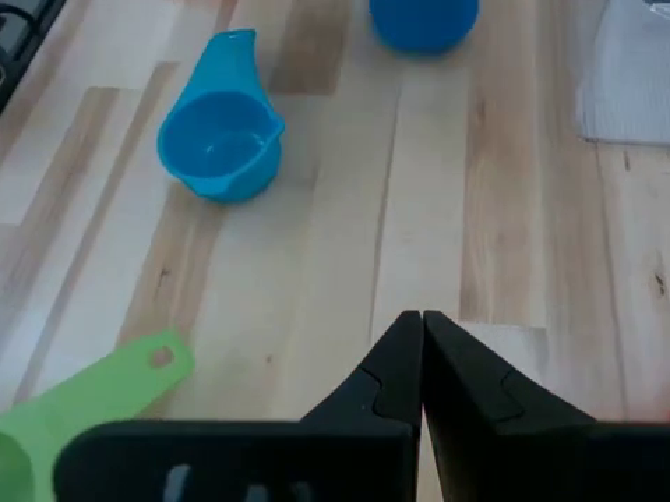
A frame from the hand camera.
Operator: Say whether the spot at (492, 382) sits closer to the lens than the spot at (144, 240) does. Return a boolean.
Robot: True
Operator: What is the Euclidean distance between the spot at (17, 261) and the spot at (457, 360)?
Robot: Around 28.7 centimetres.
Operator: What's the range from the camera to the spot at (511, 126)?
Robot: Around 27.2 centimetres.
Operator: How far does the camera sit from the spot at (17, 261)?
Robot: Around 27.9 centimetres.
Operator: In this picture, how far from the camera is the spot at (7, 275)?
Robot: Around 27.5 centimetres.
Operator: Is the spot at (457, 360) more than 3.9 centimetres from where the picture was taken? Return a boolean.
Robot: True
